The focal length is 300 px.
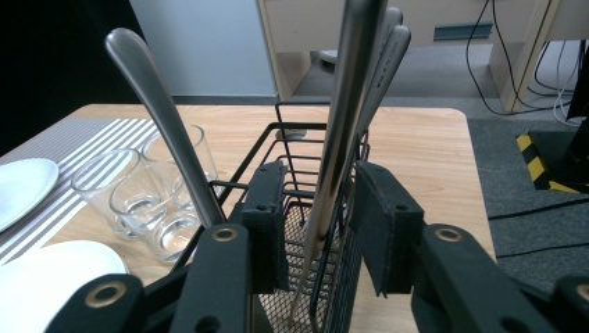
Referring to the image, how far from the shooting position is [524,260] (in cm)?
87.9

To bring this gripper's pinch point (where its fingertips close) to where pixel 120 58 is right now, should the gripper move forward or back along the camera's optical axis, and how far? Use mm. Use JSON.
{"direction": "forward", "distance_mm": 31}

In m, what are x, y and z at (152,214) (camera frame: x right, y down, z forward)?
(-0.126, 0.043, 0.268)

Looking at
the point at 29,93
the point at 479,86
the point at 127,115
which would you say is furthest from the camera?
the point at 479,86

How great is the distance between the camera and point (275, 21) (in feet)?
4.916

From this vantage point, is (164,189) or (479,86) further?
(479,86)

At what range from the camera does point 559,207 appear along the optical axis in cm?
98.7

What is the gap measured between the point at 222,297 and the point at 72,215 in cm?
45.3

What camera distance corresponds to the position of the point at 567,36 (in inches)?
45.67

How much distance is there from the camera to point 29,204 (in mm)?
424

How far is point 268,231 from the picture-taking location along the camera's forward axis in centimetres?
7.5

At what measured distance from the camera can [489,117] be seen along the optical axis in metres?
1.397

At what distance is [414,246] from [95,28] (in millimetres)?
1802

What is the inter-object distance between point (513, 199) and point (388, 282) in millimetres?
1223

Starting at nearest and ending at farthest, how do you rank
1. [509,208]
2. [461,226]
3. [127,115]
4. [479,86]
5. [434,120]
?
[461,226] → [434,120] → [127,115] → [509,208] → [479,86]

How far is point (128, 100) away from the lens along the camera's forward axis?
1.624 m

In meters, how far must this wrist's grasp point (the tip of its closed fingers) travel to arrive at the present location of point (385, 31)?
0.123

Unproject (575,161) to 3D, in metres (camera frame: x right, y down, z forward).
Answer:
(1.018, -0.017, 1.081)

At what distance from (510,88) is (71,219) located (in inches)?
65.10

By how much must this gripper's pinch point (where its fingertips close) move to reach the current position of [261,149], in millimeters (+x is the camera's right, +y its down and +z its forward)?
(-57, -32, 343)

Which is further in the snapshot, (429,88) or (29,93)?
(429,88)

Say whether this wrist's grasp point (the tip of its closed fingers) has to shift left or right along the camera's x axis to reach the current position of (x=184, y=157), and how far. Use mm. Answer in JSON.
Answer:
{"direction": "left", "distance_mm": 66}

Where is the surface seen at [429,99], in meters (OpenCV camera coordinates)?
(0.724, -0.357, 1.595)

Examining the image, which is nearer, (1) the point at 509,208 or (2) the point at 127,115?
(2) the point at 127,115

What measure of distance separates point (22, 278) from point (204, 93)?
1.710 meters

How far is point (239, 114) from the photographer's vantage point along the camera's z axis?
1.805ft

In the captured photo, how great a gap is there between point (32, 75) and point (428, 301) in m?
1.818
